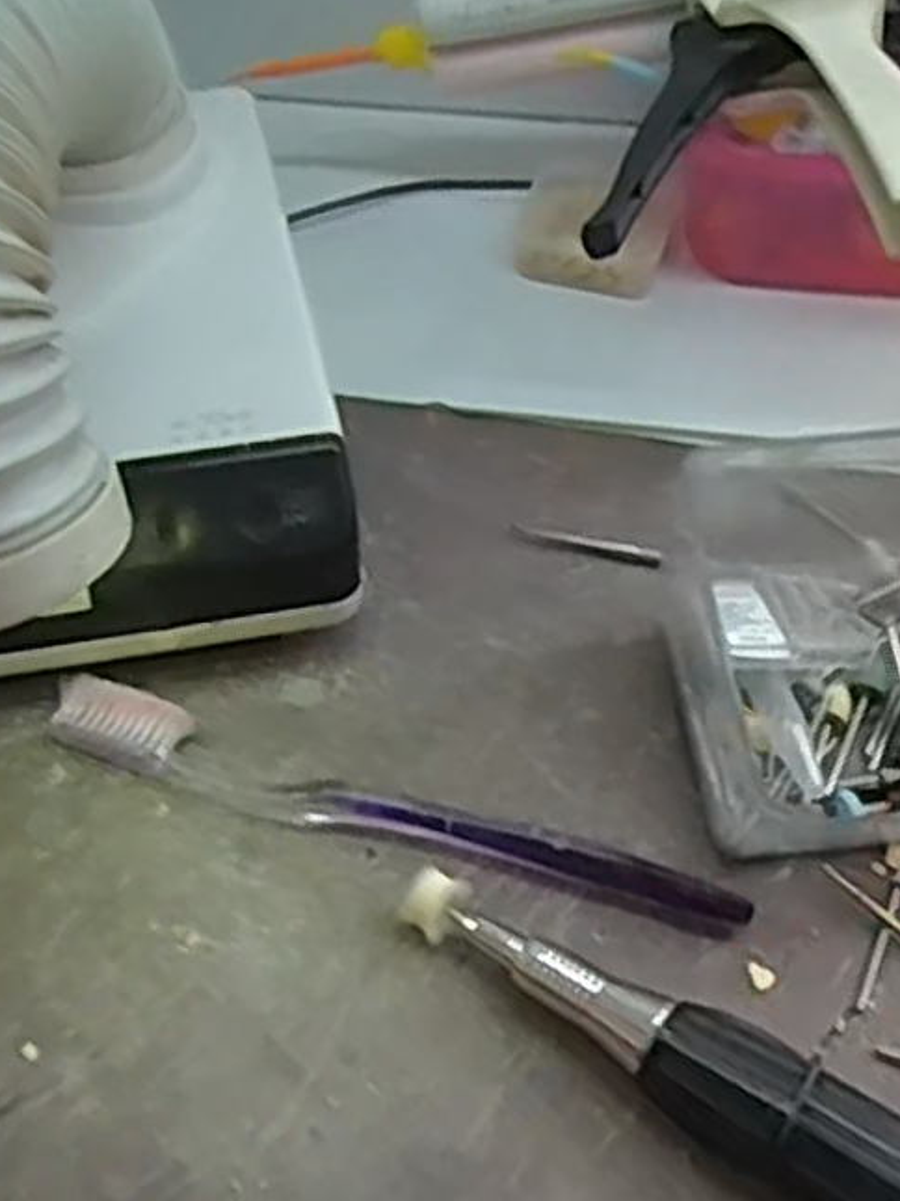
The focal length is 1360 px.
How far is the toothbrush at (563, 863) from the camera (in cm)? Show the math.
Opposite edges: (54, 708), (728, 929)
Actual size across the view ≈ 18.5 cm
Size in pixels = √((728 − 54)² + (929 − 708)²) = 709 px
Depth = focal length × actual size / size in pixels = 1360 × 18.5 / 709 = 35.5 cm
